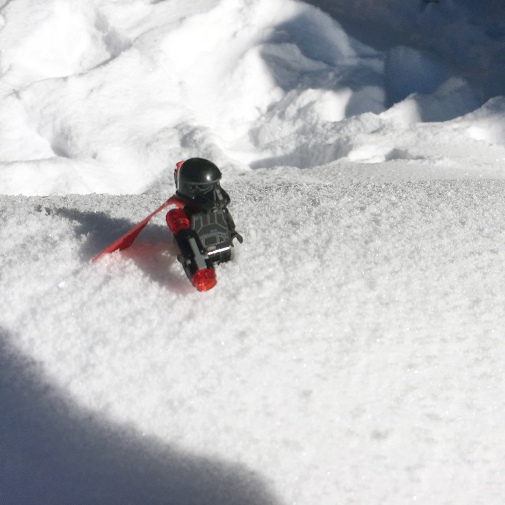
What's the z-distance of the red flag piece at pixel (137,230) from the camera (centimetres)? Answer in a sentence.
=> It's about 18.5 cm away.
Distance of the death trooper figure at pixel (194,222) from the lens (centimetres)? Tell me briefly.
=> About 17.3 cm from the camera.
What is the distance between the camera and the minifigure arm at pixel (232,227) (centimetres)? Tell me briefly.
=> 17.7 cm, roughly.
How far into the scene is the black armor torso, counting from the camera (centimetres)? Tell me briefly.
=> Around 17.5 cm.
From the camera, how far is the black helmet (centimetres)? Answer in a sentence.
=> It's roughly 16.9 cm from the lens.
